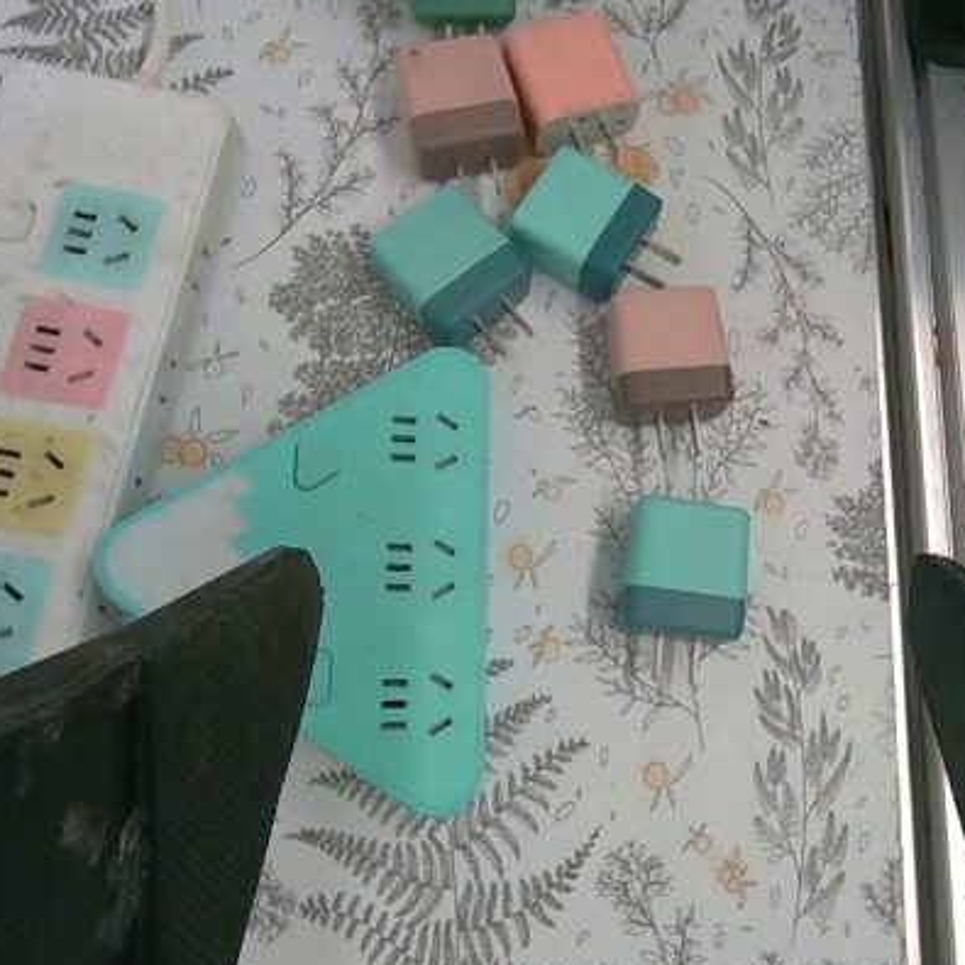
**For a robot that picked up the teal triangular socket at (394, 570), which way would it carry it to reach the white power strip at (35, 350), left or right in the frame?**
left

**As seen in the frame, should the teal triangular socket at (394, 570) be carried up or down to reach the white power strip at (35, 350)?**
up

